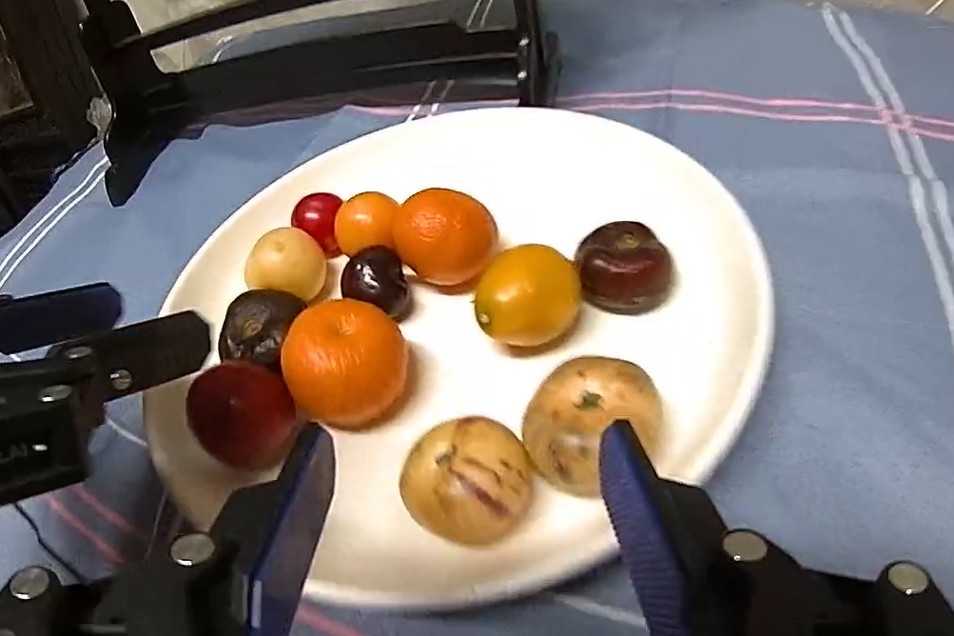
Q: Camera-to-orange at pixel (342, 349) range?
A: 7.8 inches
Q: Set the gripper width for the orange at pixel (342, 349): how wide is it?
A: 1.8 inches
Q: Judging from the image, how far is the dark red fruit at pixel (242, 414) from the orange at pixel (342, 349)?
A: 1.7 inches
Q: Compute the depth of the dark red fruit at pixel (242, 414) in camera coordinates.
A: 7.4 inches
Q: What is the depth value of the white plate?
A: 11.2 inches
